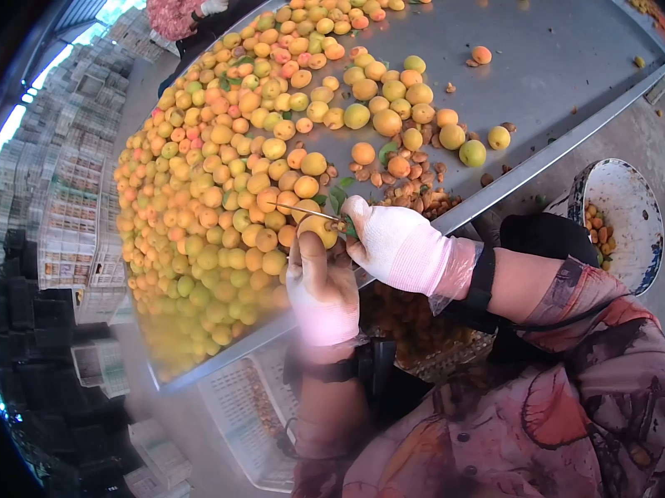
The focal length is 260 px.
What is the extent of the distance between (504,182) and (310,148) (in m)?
0.363

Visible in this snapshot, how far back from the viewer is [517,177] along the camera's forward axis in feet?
0.913

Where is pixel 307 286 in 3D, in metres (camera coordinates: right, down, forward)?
(-0.026, 0.038, 0.256)

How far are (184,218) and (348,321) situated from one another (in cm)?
44.0

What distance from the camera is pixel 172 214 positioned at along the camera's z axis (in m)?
0.525

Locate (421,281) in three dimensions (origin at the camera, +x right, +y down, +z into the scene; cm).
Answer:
(8.5, 3.1, 23.4)

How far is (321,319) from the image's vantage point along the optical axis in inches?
9.97

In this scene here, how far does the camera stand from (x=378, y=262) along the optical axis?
238mm

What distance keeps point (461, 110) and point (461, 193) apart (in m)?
0.166

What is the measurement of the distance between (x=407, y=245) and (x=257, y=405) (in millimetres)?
937

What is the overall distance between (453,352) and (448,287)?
431 mm

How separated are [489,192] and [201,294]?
0.522 metres

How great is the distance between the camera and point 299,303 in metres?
0.264

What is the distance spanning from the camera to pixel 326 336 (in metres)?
0.254

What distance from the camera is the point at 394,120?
0.373 m

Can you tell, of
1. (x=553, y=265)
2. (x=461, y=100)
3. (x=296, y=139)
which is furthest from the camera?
(x=296, y=139)

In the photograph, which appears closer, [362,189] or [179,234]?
[362,189]

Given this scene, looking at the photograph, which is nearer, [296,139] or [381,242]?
[381,242]

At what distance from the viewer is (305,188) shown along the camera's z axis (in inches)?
16.35

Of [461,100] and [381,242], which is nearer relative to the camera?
[381,242]

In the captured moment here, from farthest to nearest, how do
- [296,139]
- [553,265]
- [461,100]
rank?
1. [296,139]
2. [461,100]
3. [553,265]

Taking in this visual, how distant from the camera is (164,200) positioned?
55.5 cm

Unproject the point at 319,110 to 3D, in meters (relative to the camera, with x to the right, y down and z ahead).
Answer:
(-0.030, -0.262, 0.433)
